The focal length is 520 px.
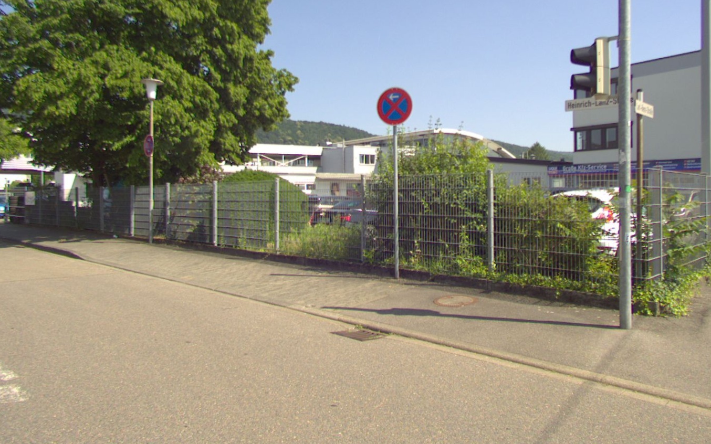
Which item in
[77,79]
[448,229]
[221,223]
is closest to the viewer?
[448,229]

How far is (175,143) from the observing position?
52.5ft

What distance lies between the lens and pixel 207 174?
14.9 metres

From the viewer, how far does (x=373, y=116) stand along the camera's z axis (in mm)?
8175

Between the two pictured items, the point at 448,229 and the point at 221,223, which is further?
the point at 221,223

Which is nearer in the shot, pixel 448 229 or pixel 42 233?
pixel 448 229

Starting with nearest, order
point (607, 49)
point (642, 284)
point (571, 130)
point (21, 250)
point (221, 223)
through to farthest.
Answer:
point (607, 49) < point (642, 284) < point (221, 223) < point (21, 250) < point (571, 130)

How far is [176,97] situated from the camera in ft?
54.3

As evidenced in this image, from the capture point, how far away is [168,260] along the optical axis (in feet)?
39.7

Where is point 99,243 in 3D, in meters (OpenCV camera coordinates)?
(-7.61, 0.61, 15.82)

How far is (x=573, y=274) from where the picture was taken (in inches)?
287

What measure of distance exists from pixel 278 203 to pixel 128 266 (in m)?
3.55

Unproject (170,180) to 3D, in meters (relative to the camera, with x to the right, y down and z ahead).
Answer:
(-6.16, -1.34, 17.58)

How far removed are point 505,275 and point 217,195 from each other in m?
7.75

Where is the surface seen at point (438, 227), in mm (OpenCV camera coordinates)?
(1354, 84, 8494)

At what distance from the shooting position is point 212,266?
1090cm

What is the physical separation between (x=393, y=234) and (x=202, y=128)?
9721 mm

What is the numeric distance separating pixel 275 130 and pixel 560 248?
17978mm

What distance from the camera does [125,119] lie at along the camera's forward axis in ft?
52.8

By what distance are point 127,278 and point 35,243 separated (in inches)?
348

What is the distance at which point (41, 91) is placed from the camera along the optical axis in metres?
14.6

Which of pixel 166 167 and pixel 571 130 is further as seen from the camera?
pixel 571 130

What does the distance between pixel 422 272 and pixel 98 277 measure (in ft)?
20.1
